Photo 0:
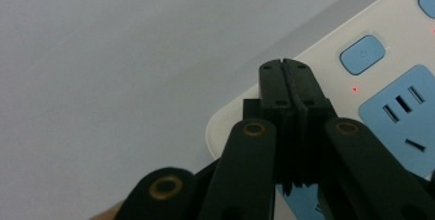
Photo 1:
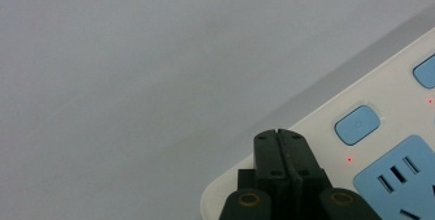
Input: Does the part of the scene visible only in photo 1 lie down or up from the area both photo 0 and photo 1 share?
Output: Up.
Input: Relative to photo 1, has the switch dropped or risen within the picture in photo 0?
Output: Risen.
